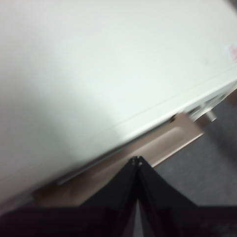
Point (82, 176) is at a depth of 15.1 cm.
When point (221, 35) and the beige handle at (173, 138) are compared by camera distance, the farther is point (221, 35).
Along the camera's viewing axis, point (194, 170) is 37.6 cm out.
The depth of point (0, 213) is 14.7 cm.
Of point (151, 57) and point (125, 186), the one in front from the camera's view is point (125, 186).
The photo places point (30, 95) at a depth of 15.9 cm.
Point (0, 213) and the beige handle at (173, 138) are 12.7 cm apart.
